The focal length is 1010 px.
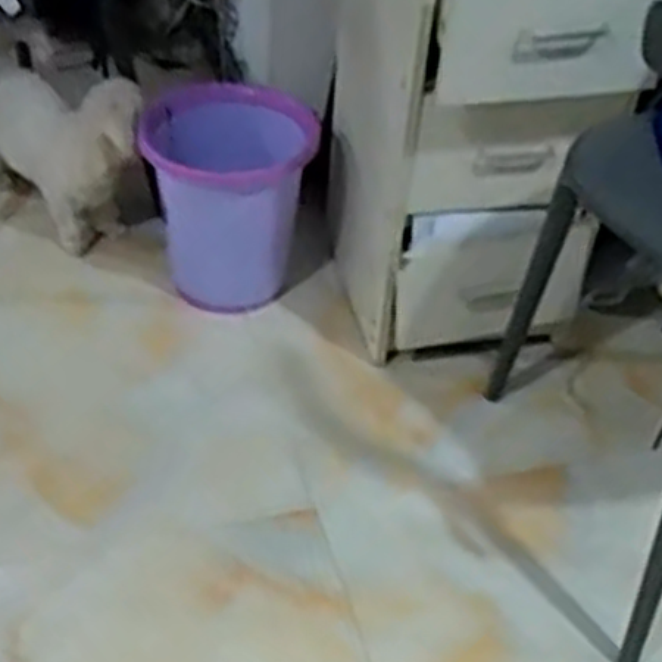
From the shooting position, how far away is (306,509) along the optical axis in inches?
54.44

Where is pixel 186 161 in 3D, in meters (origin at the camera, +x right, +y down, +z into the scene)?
(-0.229, -0.261, 1.603)

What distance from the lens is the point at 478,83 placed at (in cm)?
128.6

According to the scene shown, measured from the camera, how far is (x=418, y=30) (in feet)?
4.244

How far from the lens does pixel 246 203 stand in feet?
5.233

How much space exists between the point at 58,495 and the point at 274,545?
32.2 cm

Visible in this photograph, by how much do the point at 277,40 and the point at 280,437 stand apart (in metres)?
0.841

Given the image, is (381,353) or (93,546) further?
(381,353)

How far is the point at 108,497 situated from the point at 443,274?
578mm

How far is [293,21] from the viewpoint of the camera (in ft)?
6.227

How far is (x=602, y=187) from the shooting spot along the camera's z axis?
1273mm

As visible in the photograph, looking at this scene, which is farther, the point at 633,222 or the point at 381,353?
the point at 381,353

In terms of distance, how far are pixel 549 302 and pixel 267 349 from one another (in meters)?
0.446

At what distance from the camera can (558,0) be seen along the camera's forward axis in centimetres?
121.1

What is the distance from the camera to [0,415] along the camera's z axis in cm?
150.2

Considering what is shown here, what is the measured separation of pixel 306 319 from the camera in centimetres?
170.5

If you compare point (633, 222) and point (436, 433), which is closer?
point (633, 222)

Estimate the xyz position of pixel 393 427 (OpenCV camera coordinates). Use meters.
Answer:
(0.093, 0.148, 1.532)

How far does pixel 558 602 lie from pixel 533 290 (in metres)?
0.446

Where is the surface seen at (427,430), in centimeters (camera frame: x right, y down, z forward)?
(14.5, 15.3, 153.7)

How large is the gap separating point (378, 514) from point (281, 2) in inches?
39.72
